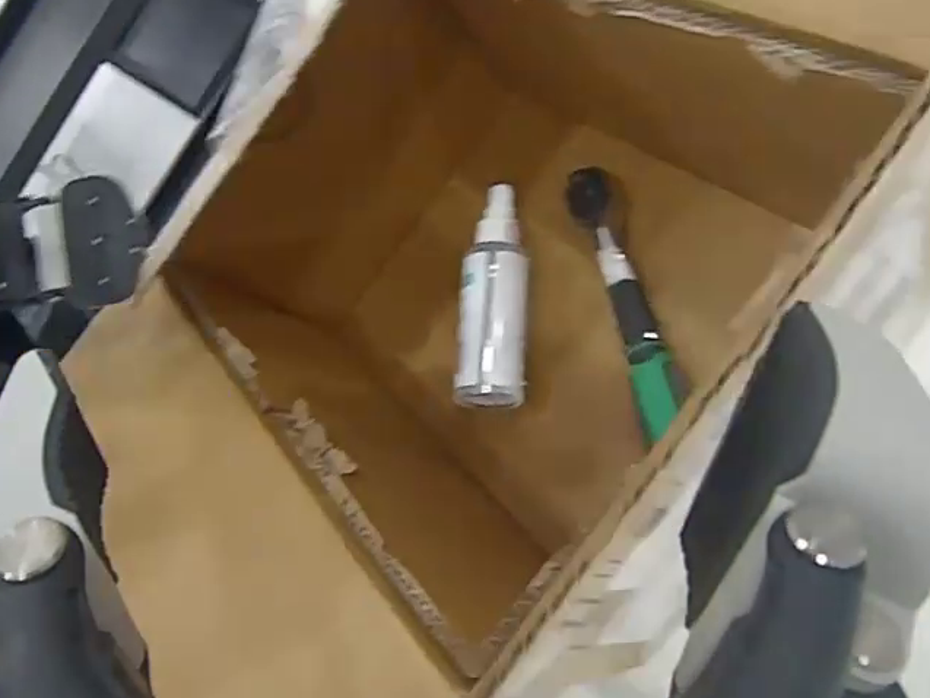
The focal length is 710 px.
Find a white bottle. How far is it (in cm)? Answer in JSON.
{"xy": [491, 368], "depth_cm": 39.1}
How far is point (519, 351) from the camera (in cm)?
39.8
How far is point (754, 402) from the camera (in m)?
0.093
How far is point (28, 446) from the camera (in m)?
0.093
